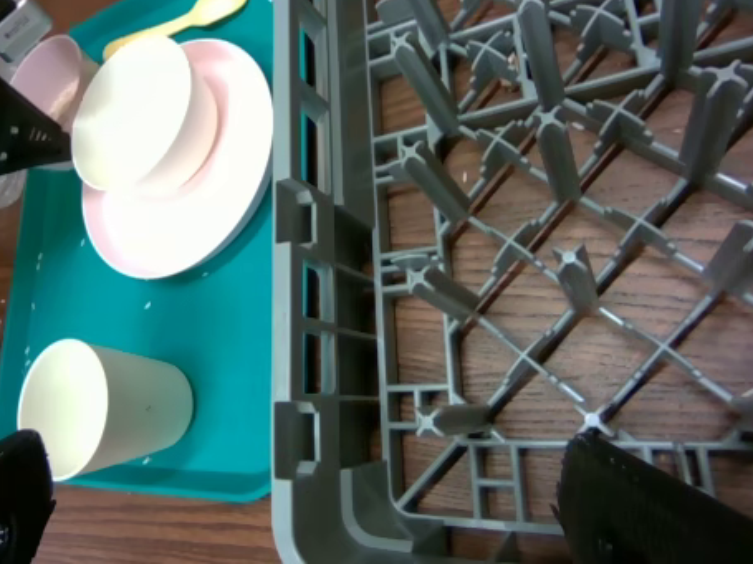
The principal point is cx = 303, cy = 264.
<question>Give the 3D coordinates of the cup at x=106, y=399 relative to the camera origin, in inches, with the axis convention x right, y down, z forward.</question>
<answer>(-4.2, 2.9, 11.4)</answer>
